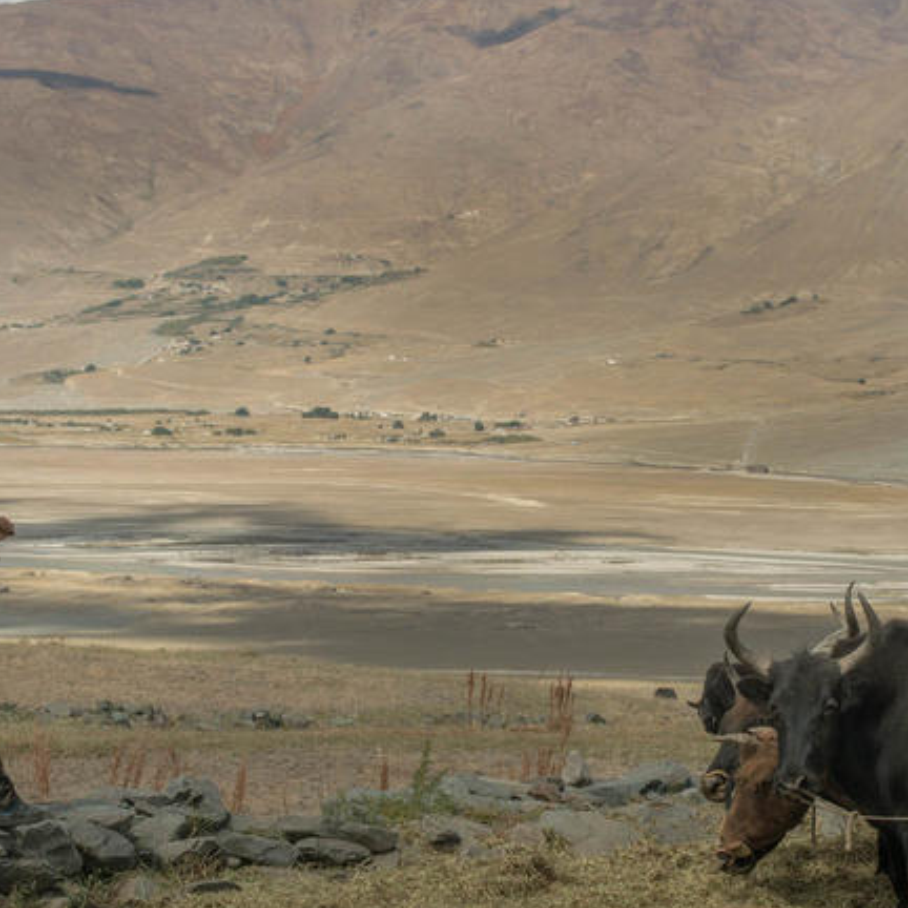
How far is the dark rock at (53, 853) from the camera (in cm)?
883.6
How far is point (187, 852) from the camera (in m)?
9.195
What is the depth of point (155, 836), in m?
9.484
